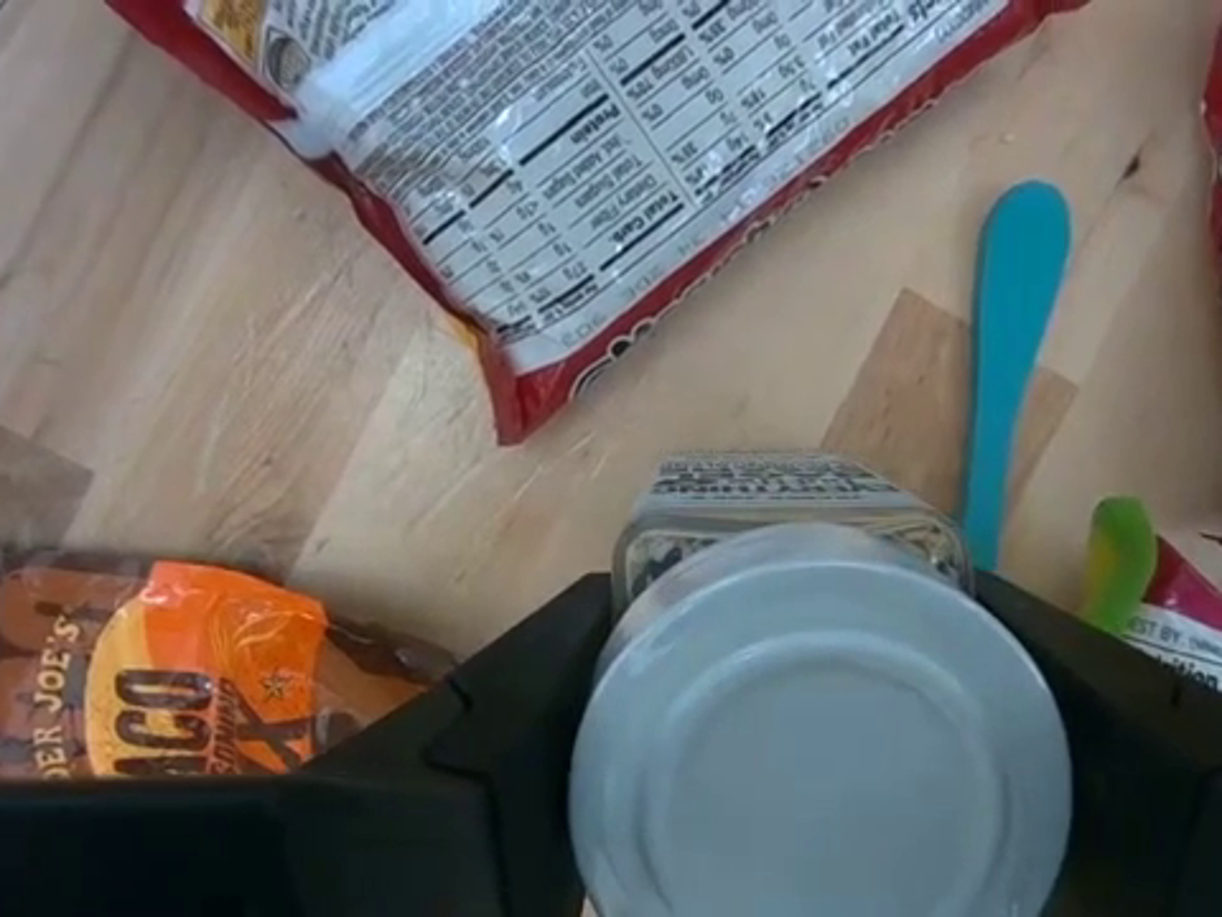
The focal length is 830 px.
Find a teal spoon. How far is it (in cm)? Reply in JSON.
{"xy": [1027, 227], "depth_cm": 18.2}
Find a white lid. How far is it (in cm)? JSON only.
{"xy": [823, 760], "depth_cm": 7.1}
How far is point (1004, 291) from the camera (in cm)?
18.3
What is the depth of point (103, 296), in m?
0.168
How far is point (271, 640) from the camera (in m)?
0.164
